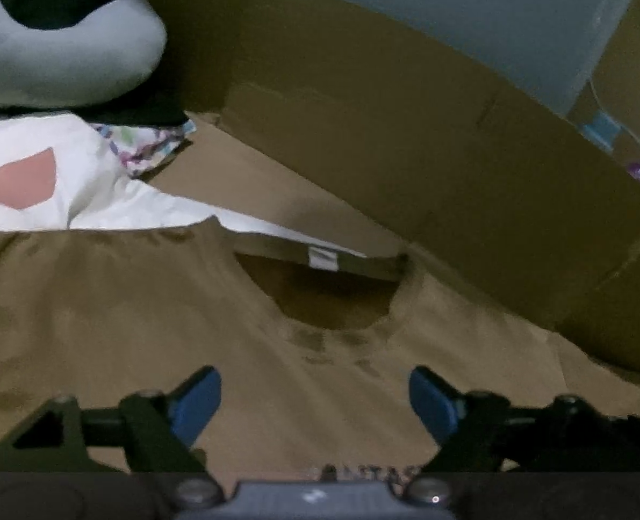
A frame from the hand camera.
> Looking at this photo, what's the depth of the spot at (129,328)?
It's about 24.1 cm away.
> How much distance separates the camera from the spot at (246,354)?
The depth is 26.1 cm.
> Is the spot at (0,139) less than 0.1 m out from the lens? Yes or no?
No.
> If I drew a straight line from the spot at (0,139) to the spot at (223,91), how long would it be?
It comes to 27.8 cm.
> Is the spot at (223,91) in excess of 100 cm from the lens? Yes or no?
No.
